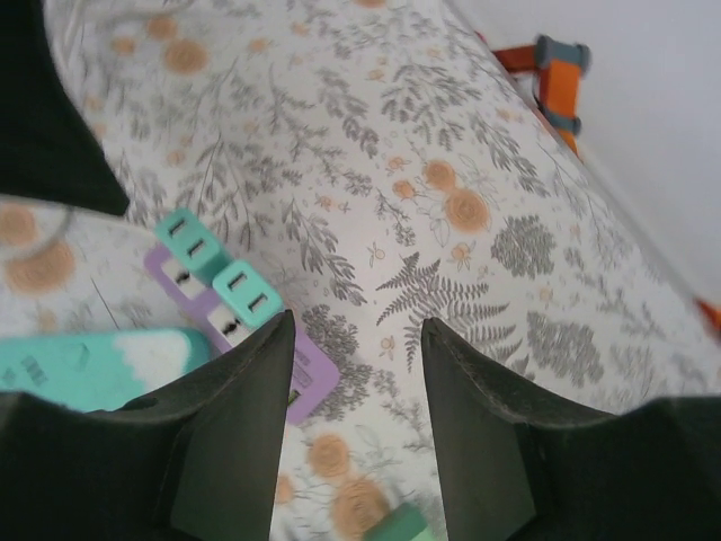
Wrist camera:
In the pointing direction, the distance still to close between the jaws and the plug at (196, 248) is 10 cm.
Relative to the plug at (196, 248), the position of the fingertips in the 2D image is lower.
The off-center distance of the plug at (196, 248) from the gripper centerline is 10 cm to the left.
